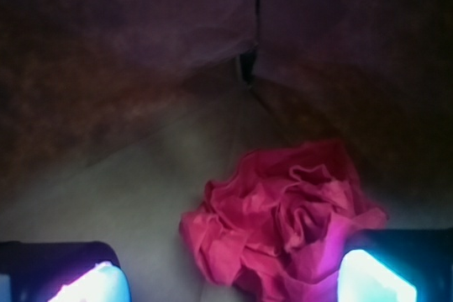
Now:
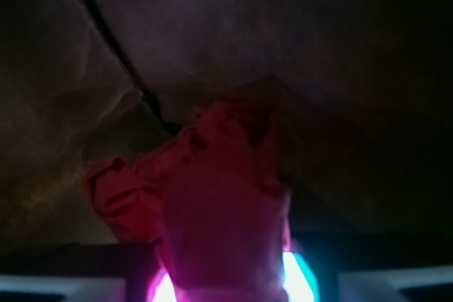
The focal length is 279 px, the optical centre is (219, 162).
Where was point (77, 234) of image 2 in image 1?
[161, 143]
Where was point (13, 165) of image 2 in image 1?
[139, 78]
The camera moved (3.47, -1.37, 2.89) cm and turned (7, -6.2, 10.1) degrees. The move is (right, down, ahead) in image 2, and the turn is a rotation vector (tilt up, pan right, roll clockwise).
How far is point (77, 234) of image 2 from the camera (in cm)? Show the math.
Match in image 1: (161, 143)
Lens distortion: small
Corrected for the turn = (161, 143) rotated by (-7, 6.2, -10.1) degrees = (192, 185)
Shift in x = 192 − 77 = 115 px
Pixels from centre = 192 − 219 = -27 px
Depth = (focal length × move right − pixels from centre × move ahead) ÷ shift = (279 × 3.47 − (-27) × 2.89) ÷ 115 = (968.13 − (-78.03)) ÷ 115 = 1046.16 ÷ 115 = 9.1 cm
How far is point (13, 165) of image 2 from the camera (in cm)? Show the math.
Match in image 1: (139, 78)
Lens distortion: too large to triangulate
Estimated depth ≈ 7.2 cm
